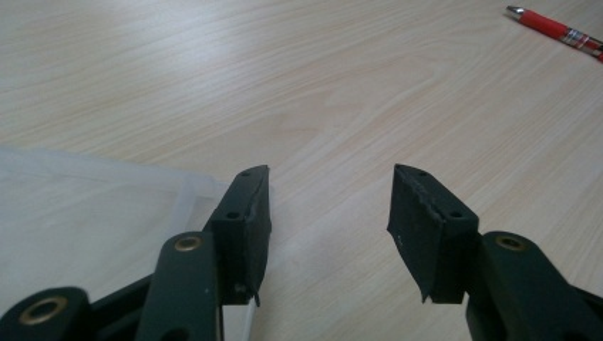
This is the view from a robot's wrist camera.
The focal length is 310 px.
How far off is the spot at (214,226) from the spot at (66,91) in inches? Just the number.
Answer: 7.3
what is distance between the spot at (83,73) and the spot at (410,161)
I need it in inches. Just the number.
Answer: 8.7
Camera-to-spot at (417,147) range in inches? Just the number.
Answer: 7.8
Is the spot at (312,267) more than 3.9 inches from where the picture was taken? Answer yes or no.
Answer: Yes.
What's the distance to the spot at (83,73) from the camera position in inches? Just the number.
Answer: 8.0
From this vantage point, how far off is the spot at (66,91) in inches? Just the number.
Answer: 7.6
